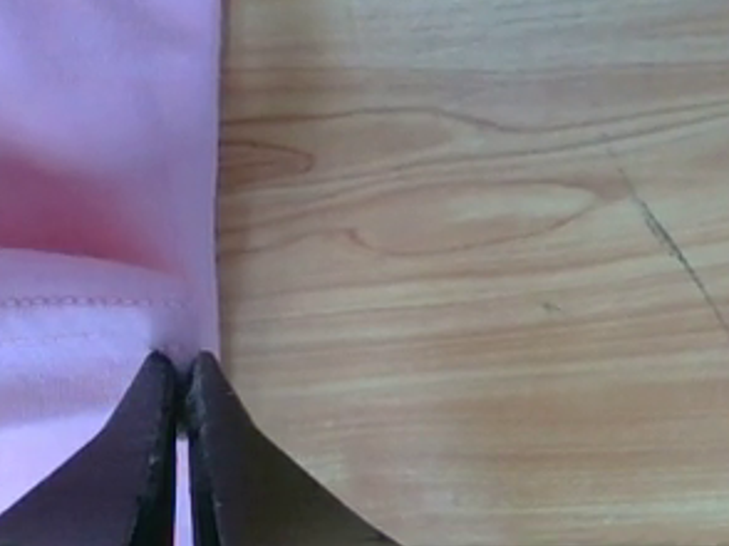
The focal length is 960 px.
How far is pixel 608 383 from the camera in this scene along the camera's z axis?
212 millimetres

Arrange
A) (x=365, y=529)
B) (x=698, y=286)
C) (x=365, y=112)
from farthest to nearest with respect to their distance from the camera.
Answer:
(x=698, y=286) → (x=365, y=112) → (x=365, y=529)

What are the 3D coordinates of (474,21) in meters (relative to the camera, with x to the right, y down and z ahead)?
(0.018, -0.041, 0.162)

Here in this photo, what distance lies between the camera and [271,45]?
161mm

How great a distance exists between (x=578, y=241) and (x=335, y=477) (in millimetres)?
78

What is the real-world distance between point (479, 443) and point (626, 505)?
0.133 ft

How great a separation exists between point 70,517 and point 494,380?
5.45 inches

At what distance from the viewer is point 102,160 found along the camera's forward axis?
0.514 ft

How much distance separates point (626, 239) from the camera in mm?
190

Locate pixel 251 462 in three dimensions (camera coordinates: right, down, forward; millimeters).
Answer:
(-12, 19, 98)

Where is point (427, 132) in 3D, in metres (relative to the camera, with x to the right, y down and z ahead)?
(0.011, -0.025, 0.173)

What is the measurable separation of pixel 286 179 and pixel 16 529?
107 millimetres

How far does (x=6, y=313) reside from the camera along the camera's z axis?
14.8 cm

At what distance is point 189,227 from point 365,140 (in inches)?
1.37

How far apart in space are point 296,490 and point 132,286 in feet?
0.22

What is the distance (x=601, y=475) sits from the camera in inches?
8.96

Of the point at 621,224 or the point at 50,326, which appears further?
the point at 621,224

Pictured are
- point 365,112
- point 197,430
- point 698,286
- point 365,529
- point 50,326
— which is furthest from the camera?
point 698,286

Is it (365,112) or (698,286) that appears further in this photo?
(698,286)

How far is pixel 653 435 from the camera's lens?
22.1 centimetres

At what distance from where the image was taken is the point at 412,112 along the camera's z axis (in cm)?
17.1

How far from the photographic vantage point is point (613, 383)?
212 millimetres

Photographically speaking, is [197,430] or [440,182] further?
[440,182]
